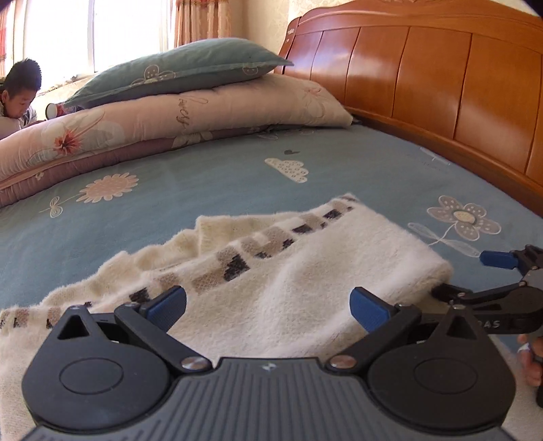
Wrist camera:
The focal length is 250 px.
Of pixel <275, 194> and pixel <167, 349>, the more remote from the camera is pixel <275, 194>.
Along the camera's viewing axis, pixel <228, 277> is 8.7 in out.
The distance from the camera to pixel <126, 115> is 20.6 in.
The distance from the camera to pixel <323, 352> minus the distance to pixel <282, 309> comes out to -1.5 in.
